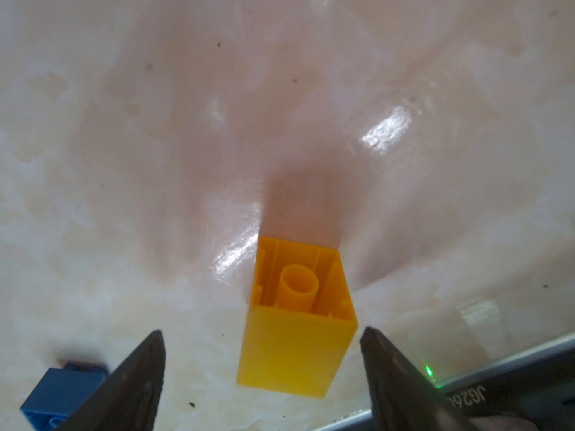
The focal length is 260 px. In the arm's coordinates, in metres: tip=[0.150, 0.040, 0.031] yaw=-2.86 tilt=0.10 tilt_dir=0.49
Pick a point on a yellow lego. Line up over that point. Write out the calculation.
Yellow lego: at (294, 352)
Where the gripper would land: (260, 345)
Offset right in the picture ≈ 0.011 m
Offset up in the picture ≈ 0.010 m (measured in the arm's xy plane; from this camera angle, the point appears below the landing spot)
Picture right, in the arm's axes = (cos(yaw), sin(yaw)) = (cos(-2.86), sin(-2.86)) = (-0.961, -0.278)
Picture up, in the arm's axes = (-sin(yaw), cos(yaw)) = (0.278, -0.961)
Move = offset right * picture right + offset up * picture up = 0.011 * (-0.961, -0.278) + 0.010 * (0.278, -0.961) = (-0.008, -0.013) m
Target = tip + move = (0.150, 0.040) + (-0.008, -0.013) = (0.142, 0.027) m
Length of the move = sqrt((-0.008)^2 + (-0.013)^2) = 0.015 m
Lined up before the move (within 0.02 m)? 0.015 < 0.02, so yes
